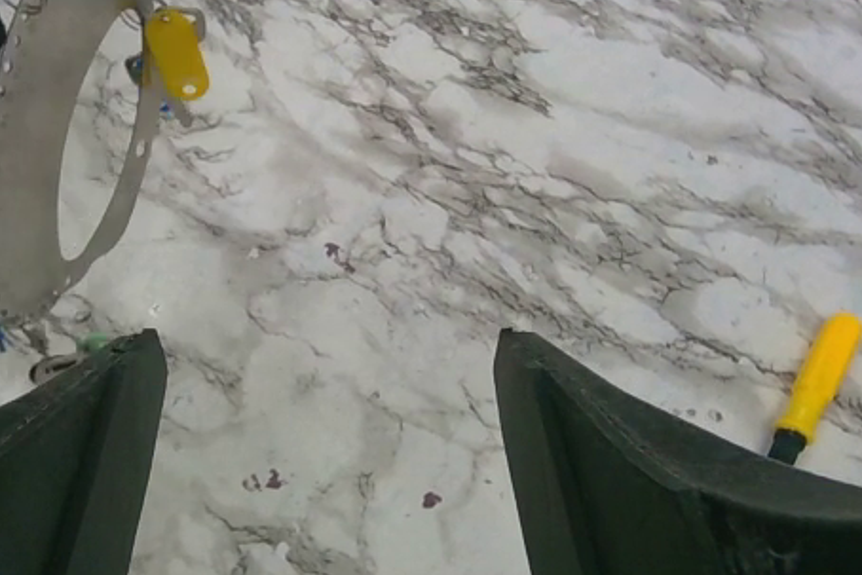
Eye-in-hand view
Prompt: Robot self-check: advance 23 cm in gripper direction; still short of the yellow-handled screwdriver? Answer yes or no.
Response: No

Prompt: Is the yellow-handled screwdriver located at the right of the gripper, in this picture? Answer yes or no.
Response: Yes

